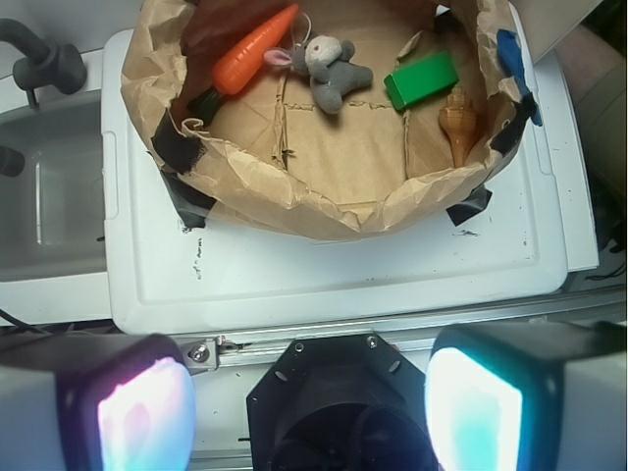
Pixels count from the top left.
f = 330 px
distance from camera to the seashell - 26.2 cm
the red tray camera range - no red tray in view
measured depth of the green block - 26.6 cm
